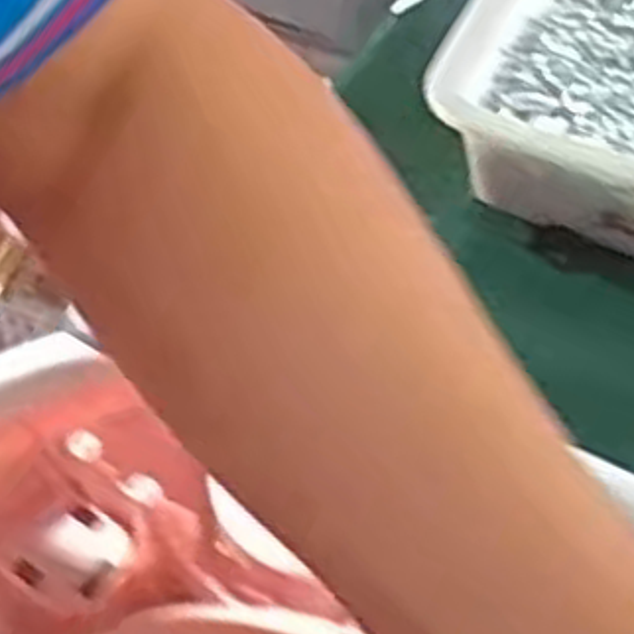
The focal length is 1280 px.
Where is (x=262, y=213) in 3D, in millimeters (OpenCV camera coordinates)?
(-11, -22, 274)

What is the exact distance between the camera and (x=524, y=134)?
1.579 feet

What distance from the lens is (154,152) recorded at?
279 mm

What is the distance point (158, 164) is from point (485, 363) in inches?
3.24

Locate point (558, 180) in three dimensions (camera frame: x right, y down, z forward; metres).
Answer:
(0.094, -0.053, 0.494)

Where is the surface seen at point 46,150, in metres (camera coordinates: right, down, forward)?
(-0.061, -0.038, 0.290)

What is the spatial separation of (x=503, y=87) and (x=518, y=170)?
0.036 meters

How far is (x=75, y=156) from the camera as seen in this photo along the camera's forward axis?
28.8 centimetres

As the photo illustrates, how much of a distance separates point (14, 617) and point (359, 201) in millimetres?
202

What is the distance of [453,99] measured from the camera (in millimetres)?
484

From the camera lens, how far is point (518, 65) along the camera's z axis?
0.521 meters

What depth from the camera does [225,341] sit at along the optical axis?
286 millimetres

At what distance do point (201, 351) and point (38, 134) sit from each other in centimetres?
6.1

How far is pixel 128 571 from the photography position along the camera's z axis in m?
0.409

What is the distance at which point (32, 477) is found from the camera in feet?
1.407

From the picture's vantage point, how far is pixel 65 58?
0.919ft
